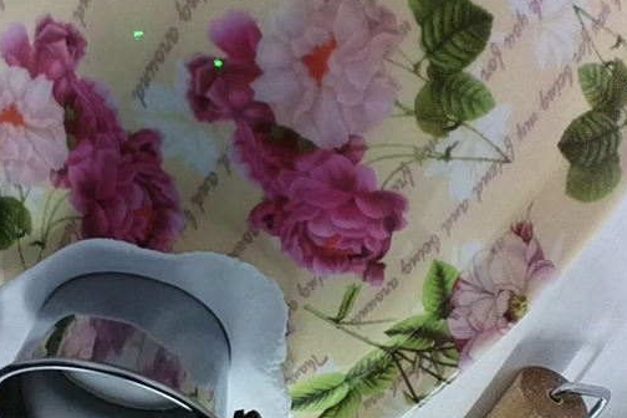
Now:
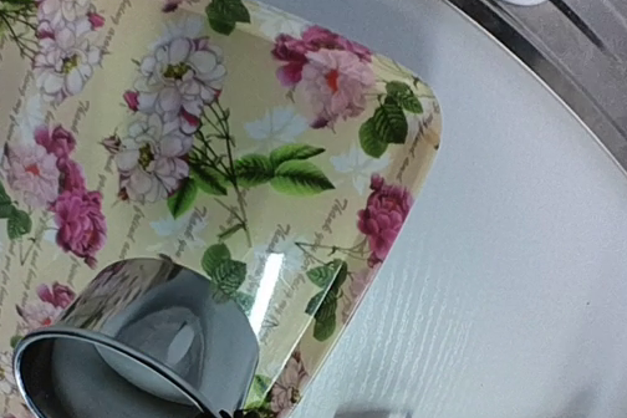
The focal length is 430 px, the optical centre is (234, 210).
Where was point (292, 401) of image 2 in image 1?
[509, 317]
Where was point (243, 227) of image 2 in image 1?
out of view
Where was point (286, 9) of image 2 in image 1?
out of view
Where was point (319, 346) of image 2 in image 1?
[580, 213]
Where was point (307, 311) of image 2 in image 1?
[560, 146]
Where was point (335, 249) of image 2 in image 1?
[620, 41]
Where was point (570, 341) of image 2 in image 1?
out of view
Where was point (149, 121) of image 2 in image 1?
out of view
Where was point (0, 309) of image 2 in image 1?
out of view
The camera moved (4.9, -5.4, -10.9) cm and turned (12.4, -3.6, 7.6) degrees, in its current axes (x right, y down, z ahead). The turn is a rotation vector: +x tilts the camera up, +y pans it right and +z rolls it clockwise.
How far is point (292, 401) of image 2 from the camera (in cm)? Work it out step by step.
Same point in image 1: (509, 317)
Lens distortion: too large to triangulate
Estimated depth ≈ 18.6 cm
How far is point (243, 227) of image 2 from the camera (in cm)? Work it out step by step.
Same point in image 1: out of view, so can't triangulate
Estimated depth ≈ 18.2 cm
